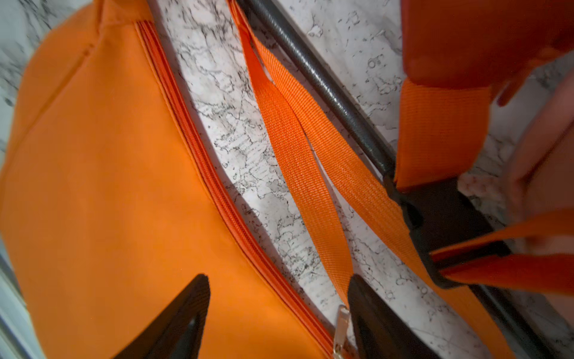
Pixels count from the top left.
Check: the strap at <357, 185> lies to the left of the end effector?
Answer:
nope
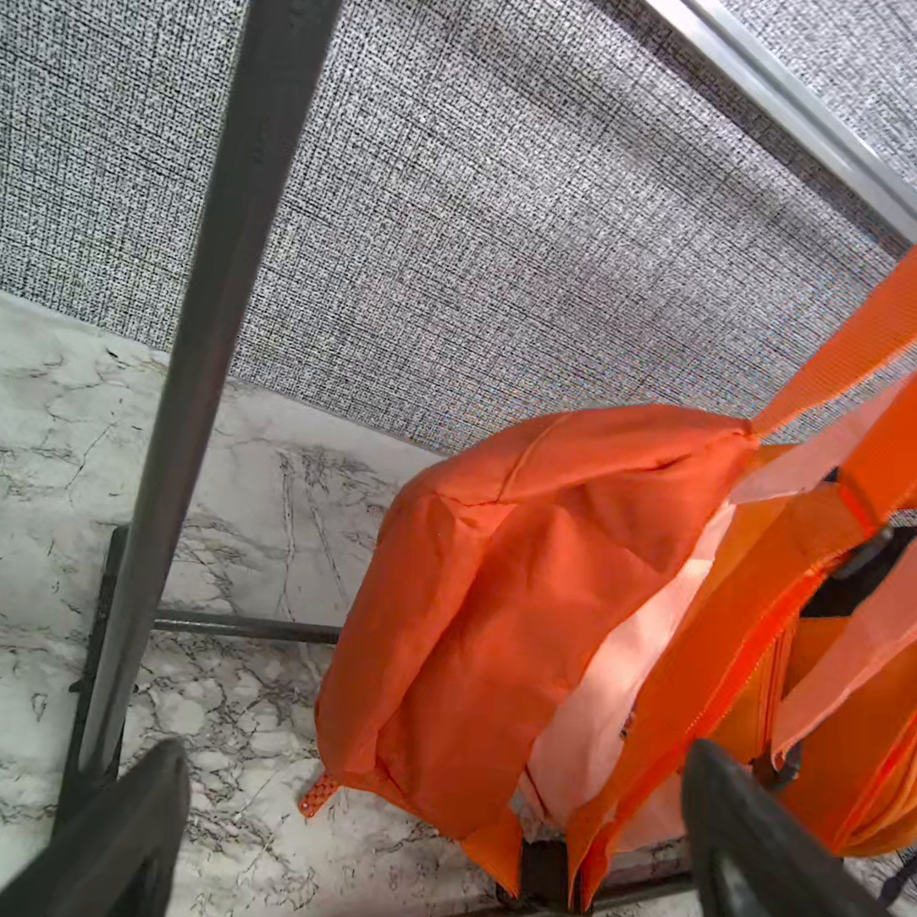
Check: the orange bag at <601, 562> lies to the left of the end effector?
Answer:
nope
